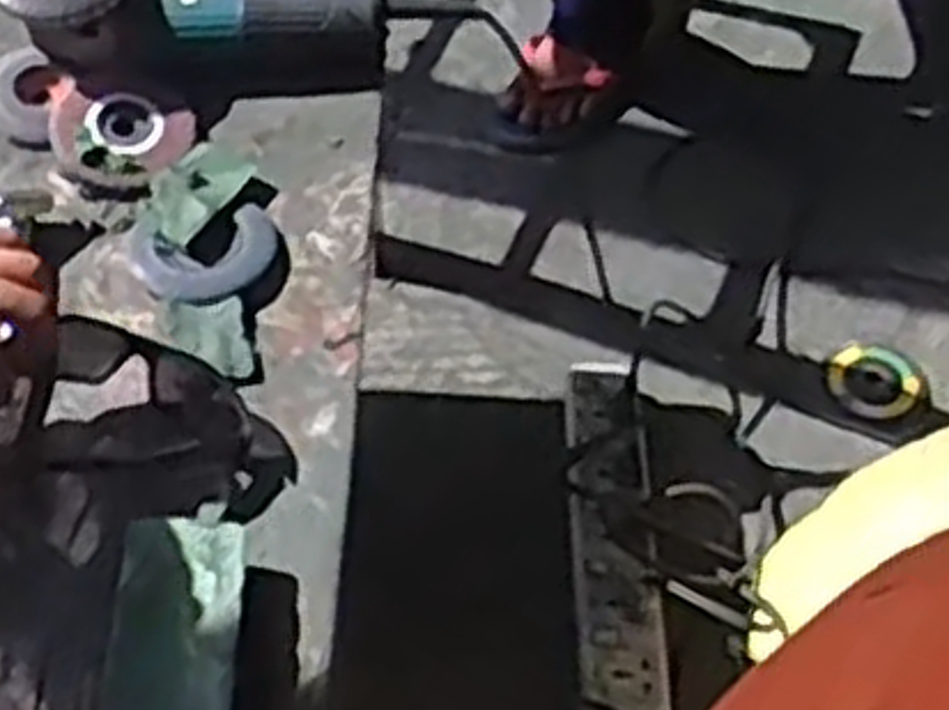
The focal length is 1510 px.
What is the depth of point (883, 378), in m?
1.312
